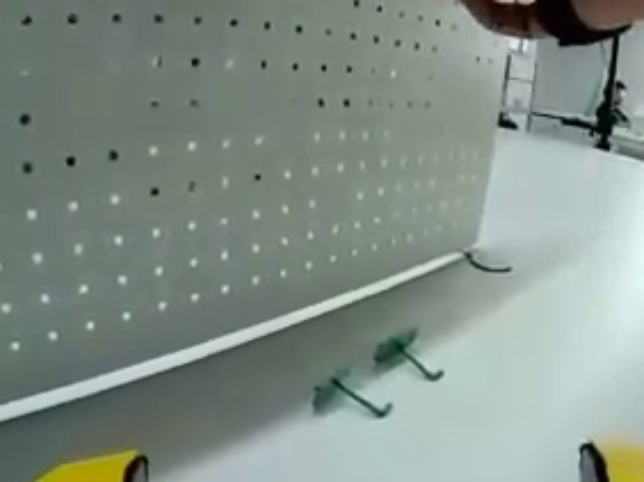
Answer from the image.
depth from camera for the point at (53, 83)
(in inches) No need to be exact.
9 inches
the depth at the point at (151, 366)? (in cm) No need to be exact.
32 centimeters
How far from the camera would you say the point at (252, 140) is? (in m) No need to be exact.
0.32 meters
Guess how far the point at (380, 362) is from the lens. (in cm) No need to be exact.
36 centimeters
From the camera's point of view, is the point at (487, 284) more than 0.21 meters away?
Yes
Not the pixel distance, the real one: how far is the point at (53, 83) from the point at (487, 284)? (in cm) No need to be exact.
44 centimeters
